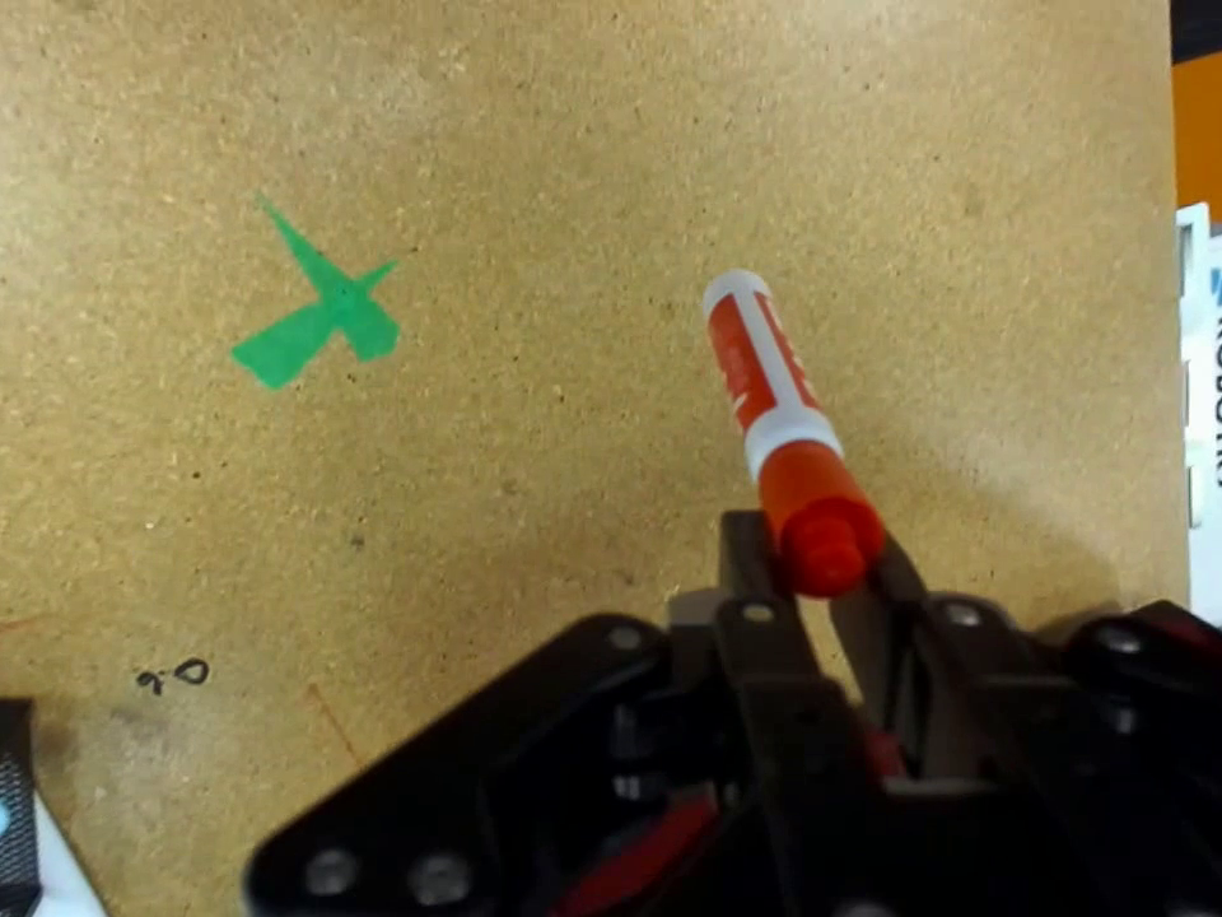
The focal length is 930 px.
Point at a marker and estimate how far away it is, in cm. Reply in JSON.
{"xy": [825, 524], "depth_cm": 14.8}
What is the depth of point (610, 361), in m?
0.425
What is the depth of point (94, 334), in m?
0.376
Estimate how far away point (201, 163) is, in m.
0.368
